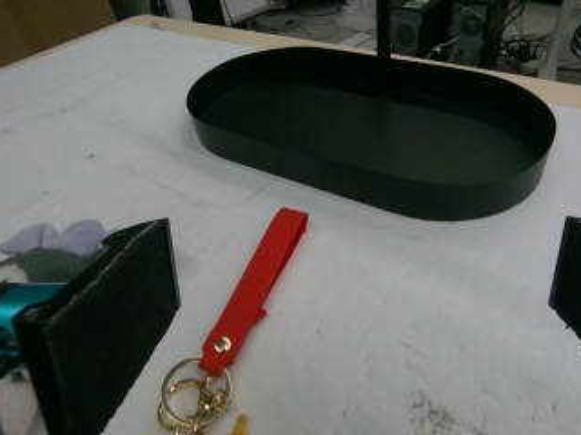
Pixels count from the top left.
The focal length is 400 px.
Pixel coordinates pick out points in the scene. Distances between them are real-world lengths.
distance the point at (384, 249) and the point at (423, 42)
Reply in plain English.
As the crow flies, the point at (384, 249) to the point at (423, 42) is 143.7 centimetres.
Of the two, the point at (117, 44) and the point at (53, 174), which one is farther back? Reply in plain English.
For the point at (117, 44) versus the point at (53, 174), the deeper object is the point at (117, 44).
how far is the point at (122, 106) from the point at (117, 44) in real life
Reply in plain English.
The straight-line distance between the point at (117, 44) and the point at (122, 106) is 20.8 centimetres.
The point at (423, 42) or the point at (122, 106), farther from camera? Reply in plain English.
Comparing the point at (423, 42) with the point at (122, 106), the object at greater depth is the point at (423, 42).
